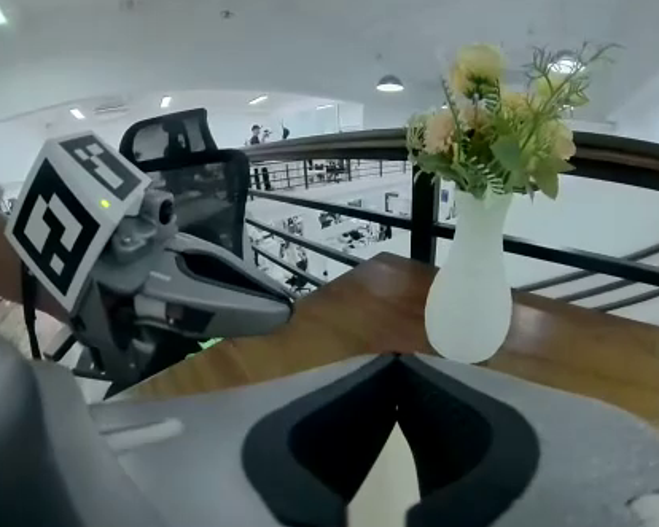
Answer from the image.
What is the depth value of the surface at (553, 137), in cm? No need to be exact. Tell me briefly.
Looking through the camera, the surface at (553, 137) is about 12cm away.
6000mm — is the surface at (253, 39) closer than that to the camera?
yes
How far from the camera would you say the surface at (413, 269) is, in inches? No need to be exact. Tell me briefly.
The surface at (413, 269) appears at a camera distance of 18in.
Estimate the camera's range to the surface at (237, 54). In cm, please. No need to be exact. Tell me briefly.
The z-distance from the camera to the surface at (237, 54) is 319cm.
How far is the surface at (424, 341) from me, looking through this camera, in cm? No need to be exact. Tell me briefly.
Along the camera's viewing axis, the surface at (424, 341) is 30cm out.
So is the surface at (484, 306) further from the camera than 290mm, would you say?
no
